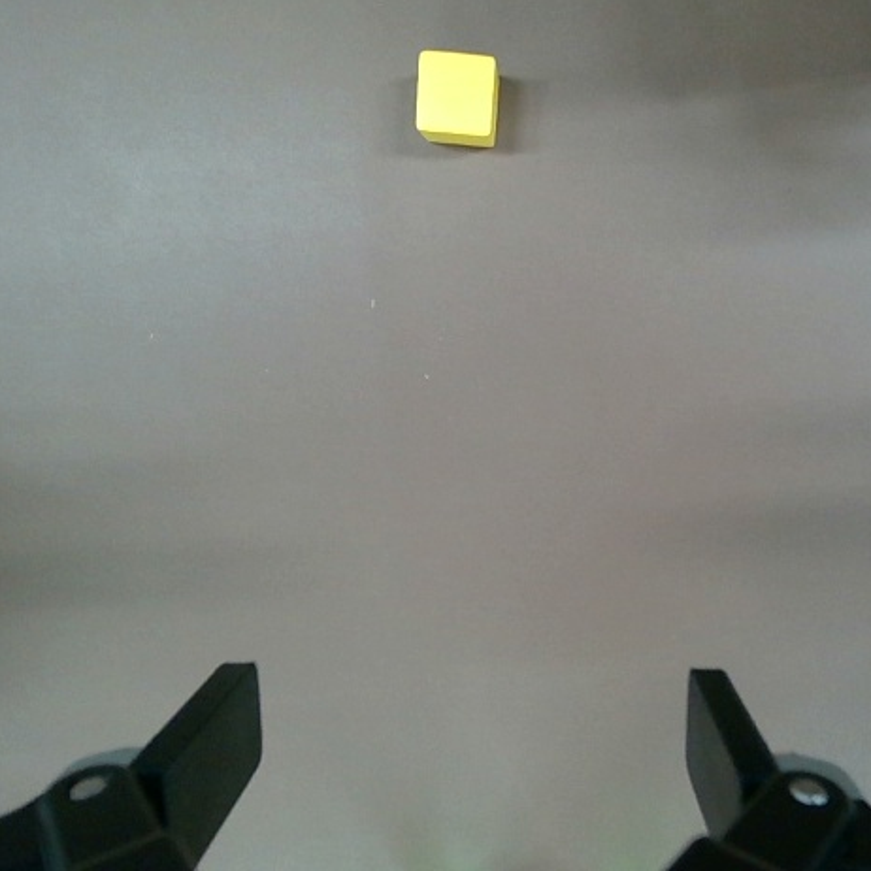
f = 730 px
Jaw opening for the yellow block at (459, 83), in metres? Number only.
0.051

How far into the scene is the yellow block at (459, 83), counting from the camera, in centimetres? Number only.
46.5

